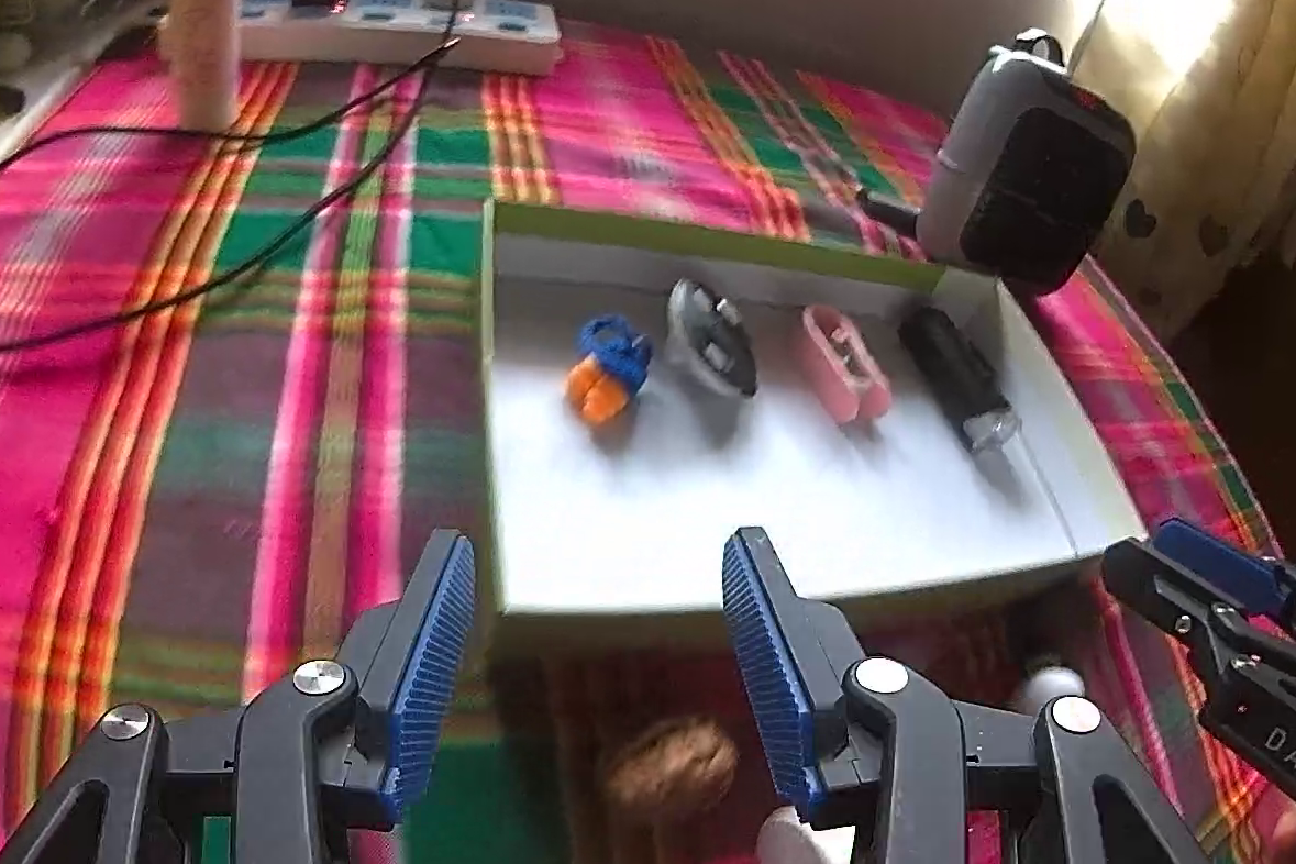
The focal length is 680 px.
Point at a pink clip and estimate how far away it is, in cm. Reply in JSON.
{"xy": [842, 361], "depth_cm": 24.7}
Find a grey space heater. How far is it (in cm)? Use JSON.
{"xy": [1027, 177], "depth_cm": 29.0}
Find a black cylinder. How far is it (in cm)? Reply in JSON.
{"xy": [955, 369], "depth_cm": 25.6}
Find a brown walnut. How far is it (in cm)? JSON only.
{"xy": [672, 765], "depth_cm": 12.4}
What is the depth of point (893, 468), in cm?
23.2
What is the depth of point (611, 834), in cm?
13.3
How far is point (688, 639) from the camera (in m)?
0.15
